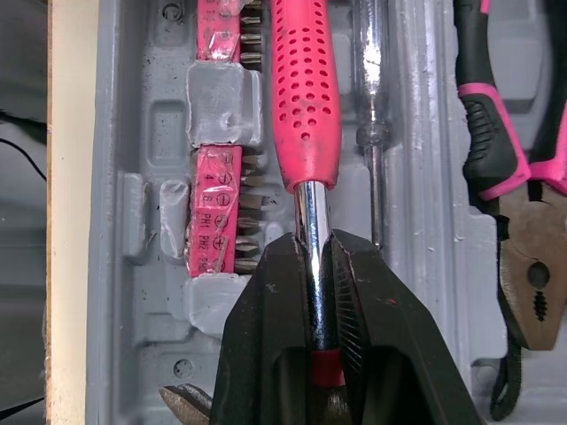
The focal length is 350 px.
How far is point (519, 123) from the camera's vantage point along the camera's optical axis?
137 mm

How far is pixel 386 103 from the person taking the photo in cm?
13.4

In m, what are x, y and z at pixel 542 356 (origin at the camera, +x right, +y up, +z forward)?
(0.097, -0.054, 0.129)

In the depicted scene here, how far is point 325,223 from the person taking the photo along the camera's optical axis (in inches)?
3.82

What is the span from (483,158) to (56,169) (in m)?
0.17

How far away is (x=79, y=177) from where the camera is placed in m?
0.14

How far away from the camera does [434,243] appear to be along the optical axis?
125 millimetres

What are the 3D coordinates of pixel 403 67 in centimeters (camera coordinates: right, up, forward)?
(4.5, 5.5, 13.1)

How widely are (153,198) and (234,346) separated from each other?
85mm

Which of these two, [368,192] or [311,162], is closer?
[311,162]

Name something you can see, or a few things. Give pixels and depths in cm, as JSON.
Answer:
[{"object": "hammer", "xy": [303, 98], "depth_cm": 10.6}]

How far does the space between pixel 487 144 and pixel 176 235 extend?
0.12 meters

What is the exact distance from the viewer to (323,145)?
103mm

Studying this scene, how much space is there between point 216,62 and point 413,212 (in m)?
0.09

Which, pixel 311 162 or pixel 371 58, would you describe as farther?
pixel 371 58

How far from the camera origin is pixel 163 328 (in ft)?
0.41

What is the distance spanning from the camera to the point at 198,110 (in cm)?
12.7
